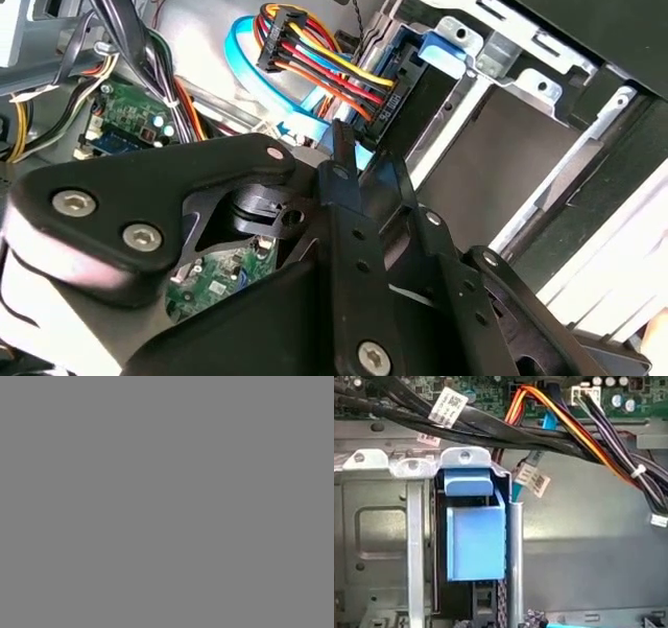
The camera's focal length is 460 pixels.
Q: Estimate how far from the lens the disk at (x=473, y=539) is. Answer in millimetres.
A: About 163 mm.
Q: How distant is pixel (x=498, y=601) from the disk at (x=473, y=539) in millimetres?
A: About 27 mm.
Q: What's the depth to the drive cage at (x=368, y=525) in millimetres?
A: About 310 mm.
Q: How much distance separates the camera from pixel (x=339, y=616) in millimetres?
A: About 312 mm.
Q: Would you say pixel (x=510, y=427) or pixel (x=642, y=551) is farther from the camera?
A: Pixel (x=642, y=551).
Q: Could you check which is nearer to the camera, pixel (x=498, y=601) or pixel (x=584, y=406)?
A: Pixel (x=498, y=601).
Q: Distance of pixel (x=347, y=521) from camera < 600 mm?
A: Yes.
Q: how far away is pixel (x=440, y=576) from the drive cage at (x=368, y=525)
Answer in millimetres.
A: About 158 mm.
